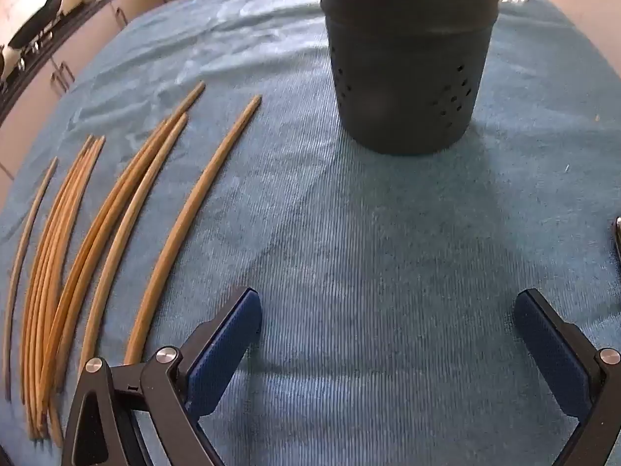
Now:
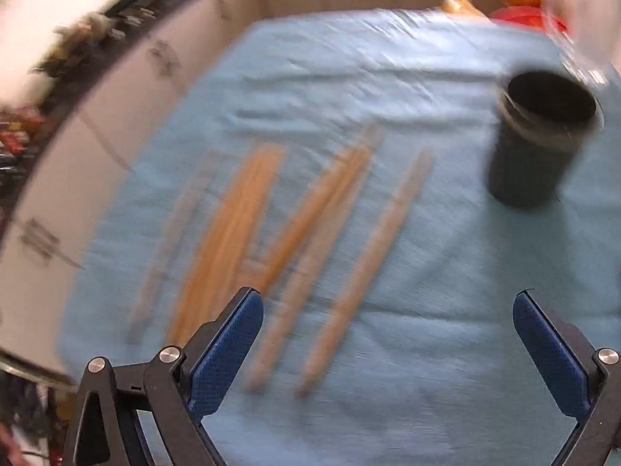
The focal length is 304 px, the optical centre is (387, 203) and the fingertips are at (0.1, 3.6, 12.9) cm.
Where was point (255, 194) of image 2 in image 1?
[69, 202]
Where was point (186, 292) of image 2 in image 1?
[22, 337]
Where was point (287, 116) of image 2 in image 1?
[122, 104]
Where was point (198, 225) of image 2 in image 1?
[30, 253]
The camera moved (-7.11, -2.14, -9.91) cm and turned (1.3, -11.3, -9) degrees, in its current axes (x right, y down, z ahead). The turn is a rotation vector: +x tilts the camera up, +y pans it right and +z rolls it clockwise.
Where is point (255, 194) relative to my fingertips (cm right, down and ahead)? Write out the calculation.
Same point in image 1: (69, 202)
Lens distortion: too large to triangulate
Depth by eye ~ 27.0 cm
Right of the camera ~ -12.6 cm
Down from the camera ~ -0.9 cm
From the fingertips = (right, down, depth) - fingertips = (-12.6, -0.9, 27.0) - (0.1, 3.6, 12.9) = (-12.7, -4.5, 14.1) cm
Would the fingertips close on that exact spot? no
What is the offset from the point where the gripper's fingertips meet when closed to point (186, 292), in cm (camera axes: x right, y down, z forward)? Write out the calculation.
Same point in image 1: (22, 337)
Lens distortion: too large to triangulate
Depth by eye ~ 21.6 cm
Right of the camera ~ -17.7 cm
Down from the camera ~ 7.8 cm
From the fingertips = (right, down, depth) - fingertips = (-17.7, 7.8, 21.6) - (0.1, 3.6, 12.9) = (-17.8, 4.2, 8.7) cm
Would the fingertips close on that exact spot? no
